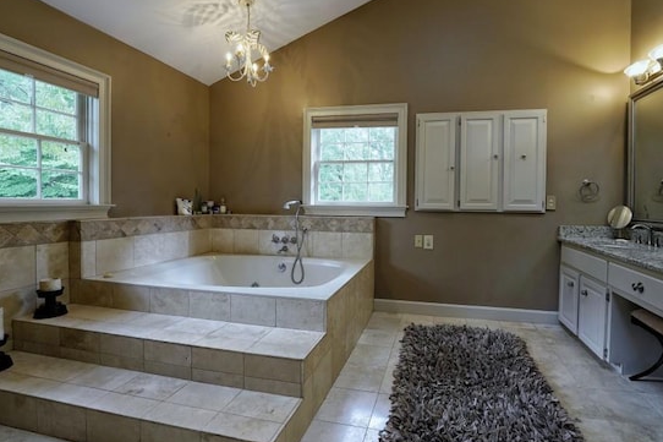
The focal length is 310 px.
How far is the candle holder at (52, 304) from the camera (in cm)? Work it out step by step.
Endpoints: (33, 312), (67, 312)
Actual span ≈ 21.0 cm
Span in the image = 67 − 33 = 34 px
Distance = focal length × actual span ÷ span in the image = 310 × 21.0 ÷ 34 = 191.5 cm
